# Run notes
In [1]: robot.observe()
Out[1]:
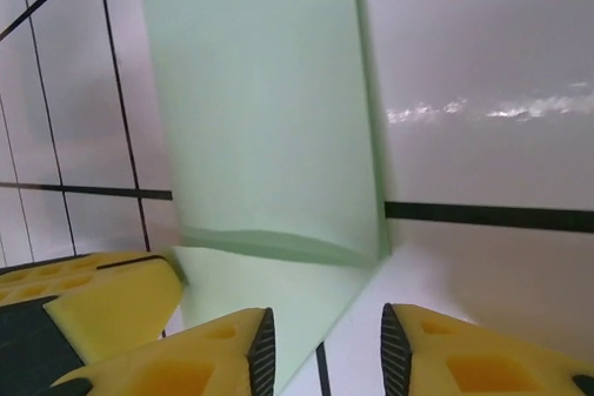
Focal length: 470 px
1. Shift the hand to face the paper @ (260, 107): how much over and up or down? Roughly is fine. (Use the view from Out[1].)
left by 2 cm, up by 3 cm
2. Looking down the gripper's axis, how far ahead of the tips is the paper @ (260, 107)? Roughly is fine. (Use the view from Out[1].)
6 cm
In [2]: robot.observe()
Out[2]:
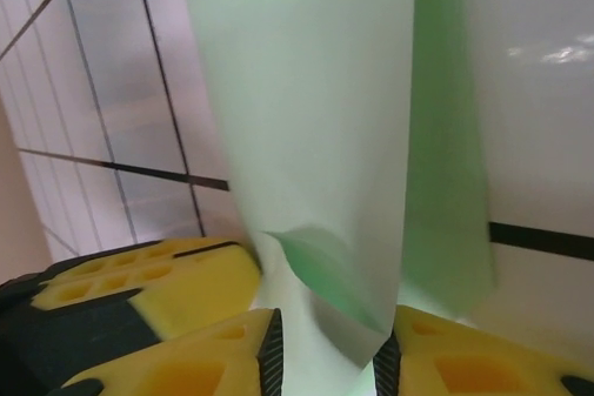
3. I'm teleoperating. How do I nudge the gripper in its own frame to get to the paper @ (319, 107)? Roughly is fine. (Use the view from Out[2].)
left by 0 cm, up by 3 cm, forward by 4 cm
